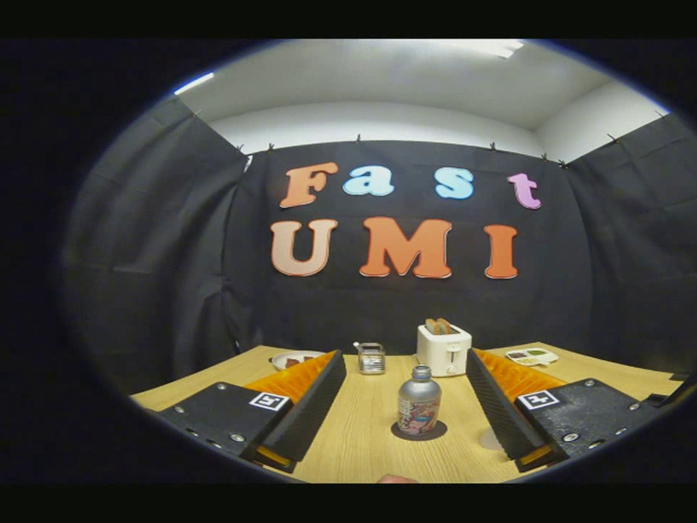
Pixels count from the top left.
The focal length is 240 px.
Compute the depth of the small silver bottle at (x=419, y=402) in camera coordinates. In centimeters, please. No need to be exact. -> about 32cm
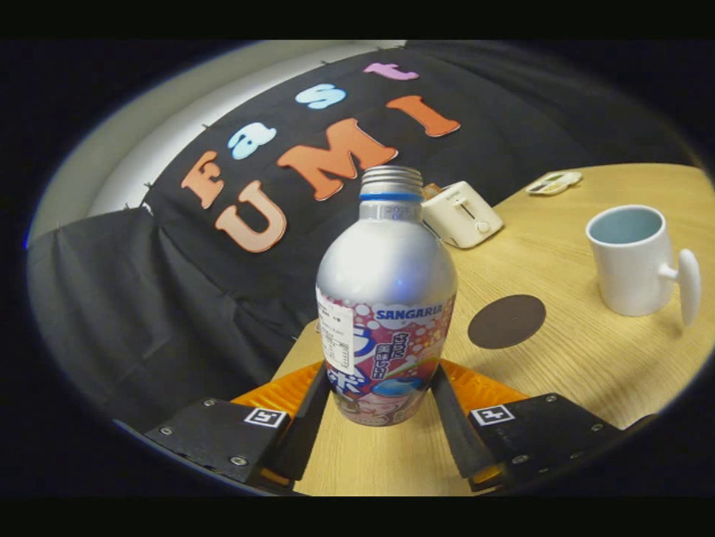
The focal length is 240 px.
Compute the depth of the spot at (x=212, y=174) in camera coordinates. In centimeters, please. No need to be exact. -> about 87cm
